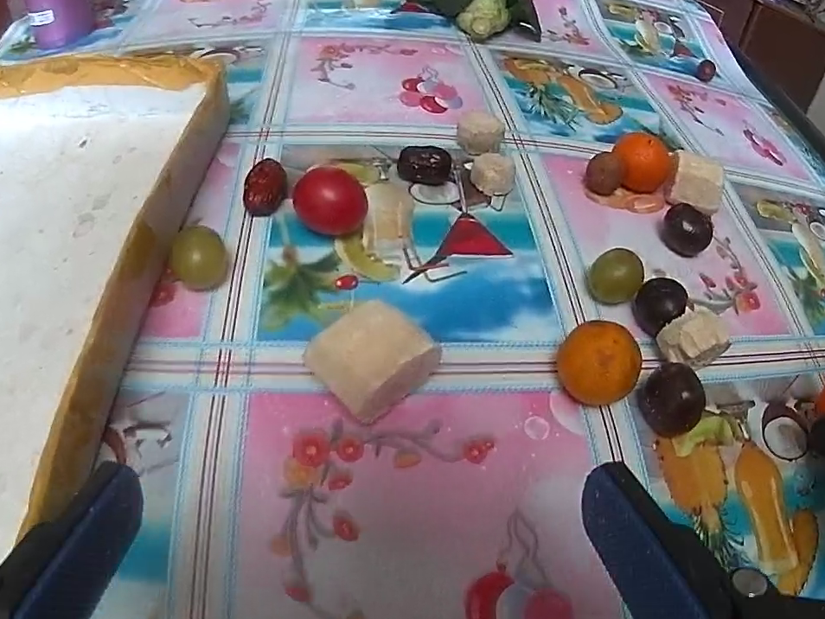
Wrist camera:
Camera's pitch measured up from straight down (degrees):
38
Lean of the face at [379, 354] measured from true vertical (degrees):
78
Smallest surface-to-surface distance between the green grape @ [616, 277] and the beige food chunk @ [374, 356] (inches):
3
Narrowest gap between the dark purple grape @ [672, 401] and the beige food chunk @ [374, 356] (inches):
3
